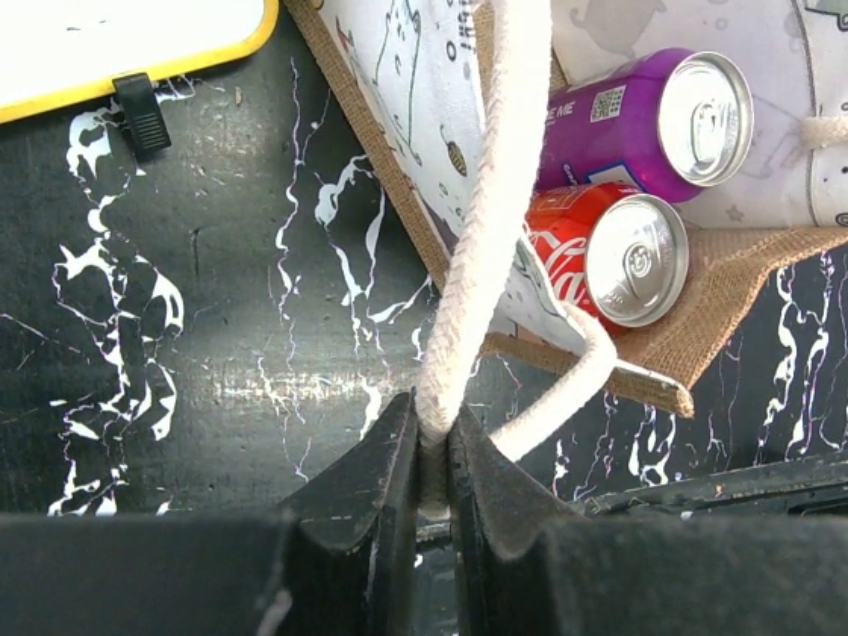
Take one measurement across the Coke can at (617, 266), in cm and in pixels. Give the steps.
Actual size ~ 5.9 cm
Edge pixels: (593, 186), (636, 325)
Size in pixels = sqrt((636 - 593)**2 + (325 - 186)**2) = 145 px
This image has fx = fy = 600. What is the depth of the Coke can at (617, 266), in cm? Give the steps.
Distance = focal length * actual size / size in pixels = 600 * 5.9 / 145 = 24.4 cm
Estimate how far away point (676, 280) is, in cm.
24.7
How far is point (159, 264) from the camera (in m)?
0.270
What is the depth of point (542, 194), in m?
0.277
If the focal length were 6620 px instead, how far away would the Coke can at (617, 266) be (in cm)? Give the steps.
Distance = focal length * actual size / size in pixels = 6620 * 5.9 / 145 = 269.4 cm
